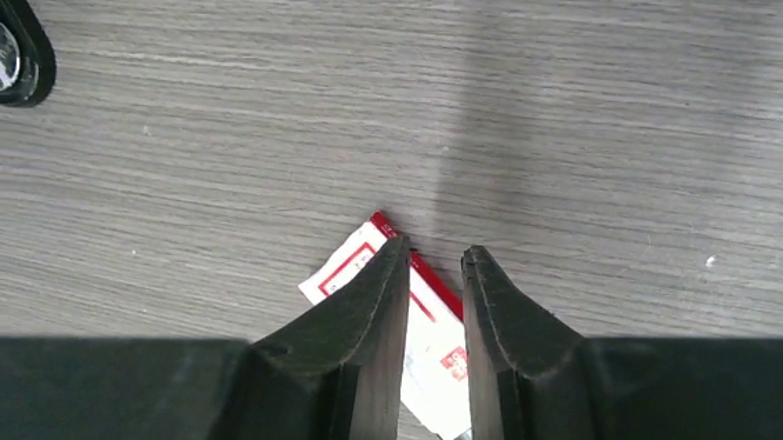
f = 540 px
Input: Is 9cm more than the distance from the fingertips to the pink-and-white box at (421, 349)?
Output: yep
